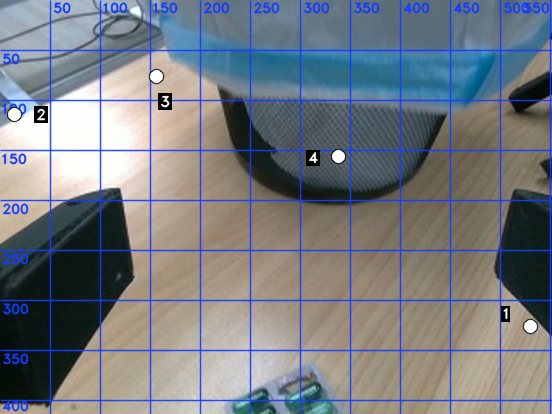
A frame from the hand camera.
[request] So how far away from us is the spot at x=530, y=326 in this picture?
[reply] Approximately 9.2 in
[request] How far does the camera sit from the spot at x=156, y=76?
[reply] Approximately 17.1 in
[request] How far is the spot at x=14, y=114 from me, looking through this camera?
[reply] Approximately 57.1 in
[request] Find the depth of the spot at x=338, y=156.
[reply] Approximately 10.4 in
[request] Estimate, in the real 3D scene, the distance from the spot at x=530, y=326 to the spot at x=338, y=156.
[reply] Approximately 6.6 in
